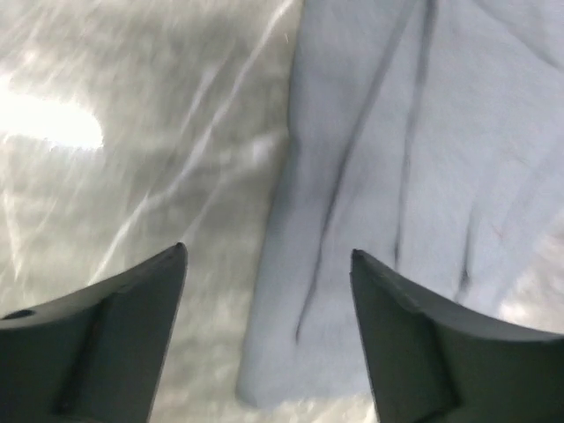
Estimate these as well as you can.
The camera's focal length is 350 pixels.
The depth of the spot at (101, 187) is 6.5 inches.
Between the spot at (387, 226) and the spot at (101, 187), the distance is 6.9 inches.
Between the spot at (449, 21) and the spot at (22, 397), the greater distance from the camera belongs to the spot at (449, 21).
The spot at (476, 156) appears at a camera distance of 9.0 inches.
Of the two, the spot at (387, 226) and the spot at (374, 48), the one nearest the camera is the spot at (374, 48).
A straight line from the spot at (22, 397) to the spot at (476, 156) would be 10.0 inches long.
